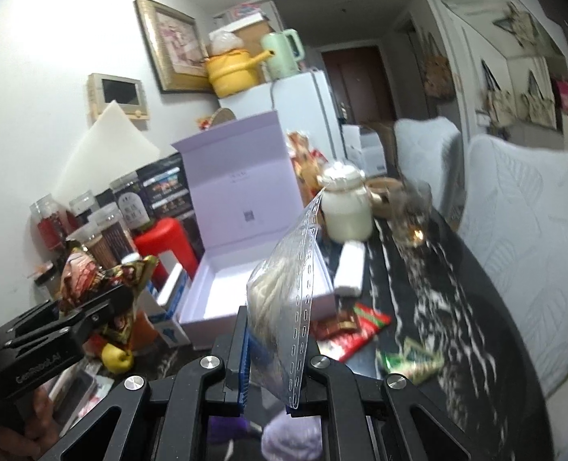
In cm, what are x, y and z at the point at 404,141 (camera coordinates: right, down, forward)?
(45.6, -33.7, 82.2)

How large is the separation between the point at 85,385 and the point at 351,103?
414.3 centimetres

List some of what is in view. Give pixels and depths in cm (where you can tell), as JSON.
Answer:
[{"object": "red snack wrapper", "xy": [355, 327], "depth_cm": 29.2}, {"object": "drinking glass", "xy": [412, 222]}, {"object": "clear plastic bag", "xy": [290, 295]}, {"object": "black marble table", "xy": [452, 295], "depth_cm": 30.4}, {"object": "green packet", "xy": [412, 360], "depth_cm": 22.5}, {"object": "open lilac box", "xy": [221, 295], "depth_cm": 44.8}]

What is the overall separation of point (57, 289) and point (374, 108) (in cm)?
412.8

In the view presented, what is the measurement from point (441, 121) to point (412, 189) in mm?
426

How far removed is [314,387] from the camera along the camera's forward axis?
0.068 meters

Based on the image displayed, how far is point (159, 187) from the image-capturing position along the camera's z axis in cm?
48.8

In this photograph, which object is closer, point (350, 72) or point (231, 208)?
point (231, 208)

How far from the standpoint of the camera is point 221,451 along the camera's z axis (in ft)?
0.596

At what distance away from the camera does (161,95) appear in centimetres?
76.7

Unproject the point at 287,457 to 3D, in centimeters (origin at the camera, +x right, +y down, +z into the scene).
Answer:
(0.8, 20.1, 15.4)

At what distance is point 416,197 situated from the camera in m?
0.393

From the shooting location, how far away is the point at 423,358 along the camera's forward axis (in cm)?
21.8

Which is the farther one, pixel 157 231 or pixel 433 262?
pixel 157 231

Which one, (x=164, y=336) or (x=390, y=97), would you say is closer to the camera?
(x=164, y=336)

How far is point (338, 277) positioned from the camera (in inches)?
15.16

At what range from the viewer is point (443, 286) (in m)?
0.326

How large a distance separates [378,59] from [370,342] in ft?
13.509
